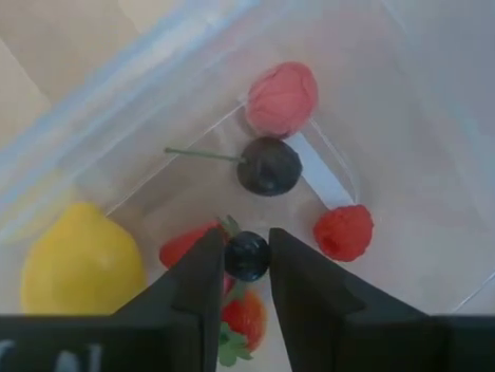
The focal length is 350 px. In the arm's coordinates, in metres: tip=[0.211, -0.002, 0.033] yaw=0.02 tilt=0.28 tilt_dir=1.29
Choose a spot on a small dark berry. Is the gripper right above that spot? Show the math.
Small dark berry: at (247, 254)
Where the gripper would land: (254, 250)
Offset right in the picture ≈ -0.003 m
Offset up in the picture ≈ 0.000 m
Picture right, in the arm's axes = (cos(yaw), sin(yaw)) = (cos(0.02), sin(0.02)) = (1.000, 0.020)
Picture up, in the arm's axes = (-sin(yaw), cos(yaw)) = (-0.020, 1.000)
Move = offset right × picture right + offset up × picture up = -0.003 × (1.000, 0.020) + 0.000 × (-0.020, 1.000) = (-0.003, 0.000) m
Target = tip + move = (0.211, -0.002) + (-0.003, 0.000) = (0.208, -0.002) m
Length of the move = √((-0.003)² + 0.000²) = 0.003 m
Lined up (within 0.02 m)? 0.003 < 0.02, so yes
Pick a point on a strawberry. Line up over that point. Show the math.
Strawberry: at (241, 316)
Where the gripper would land: (254, 250)
Offset right in the picture ≈ 0.000 m
Offset up in the picture ≈ -0.034 m
Picture right, in the arm's axes = (cos(yaw), sin(yaw)) = (cos(0.02), sin(0.02)) = (1.000, 0.020)
Picture up, in the arm's axes = (-sin(yaw), cos(yaw)) = (-0.020, 1.000)
Move = offset right × picture right + offset up × picture up = 0.000 × (1.000, 0.020) + (-0.034) × (-0.020, 1.000) = (0.001, -0.034) m
Target = tip + move = (0.211, -0.002) + (0.001, -0.034) = (0.212, -0.036) m
Length of the move = √(0.001² + (-0.034)²) = 0.034 m
Lined up before the move (within 0.02 m)? 0.034 ≥ 0.02, so no
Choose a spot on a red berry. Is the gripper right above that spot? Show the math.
Red berry: at (344, 233)
Where the gripper would land: (254, 250)
Offset right in the picture ≈ 0.045 m
Offset up in the picture ≈ -0.002 m
Picture right, in the arm's axes = (cos(yaw), sin(yaw)) = (cos(0.02), sin(0.02)) = (1.000, 0.020)
Picture up, in the arm's axes = (-sin(yaw), cos(yaw)) = (-0.020, 1.000)
Move = offset right × picture right + offset up × picture up = 0.045 × (1.000, 0.020) + (-0.002) × (-0.020, 1.000) = (0.045, -0.001) m
Target = tip + move = (0.211, -0.002) + (0.045, -0.001) = (0.256, -0.003) m
Length of the move = √(0.045² + (-0.001)²) = 0.045 m
Lined up (within 0.02 m)? 0.045 ≥ 0.02, so no
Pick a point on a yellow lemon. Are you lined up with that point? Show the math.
Yellow lemon: at (82, 263)
Where the gripper would land: (254, 250)
Offset right in the picture ≈ -0.056 m
Offset up in the picture ≈ -0.007 m
Picture right, in the arm's axes = (cos(yaw), sin(yaw)) = (cos(0.02), sin(0.02)) = (1.000, 0.020)
Picture up, in the arm's axes = (-sin(yaw), cos(yaw)) = (-0.020, 1.000)
Move = offset right × picture right + offset up × picture up = -0.056 × (1.000, 0.020) + (-0.007) × (-0.020, 1.000) = (-0.056, -0.008) m
Target = tip + move = (0.211, -0.002) + (-0.056, -0.008) = (0.155, -0.010) m
Length of the move = √((-0.056)² + (-0.008)²) = 0.057 m
Lined up (within 0.02 m)? 0.057 ≥ 0.02, so no
